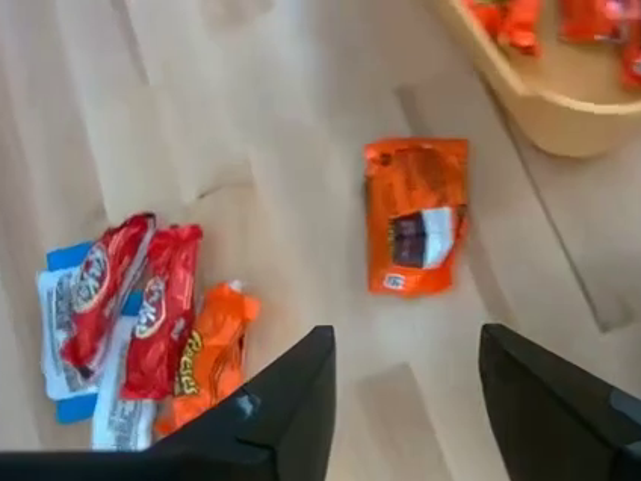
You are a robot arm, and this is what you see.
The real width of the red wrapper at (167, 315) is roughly 26 millimetres.
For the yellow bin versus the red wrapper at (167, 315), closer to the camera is the yellow bin.
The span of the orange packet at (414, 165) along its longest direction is 78 millimetres.
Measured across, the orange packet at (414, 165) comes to 46 millimetres.
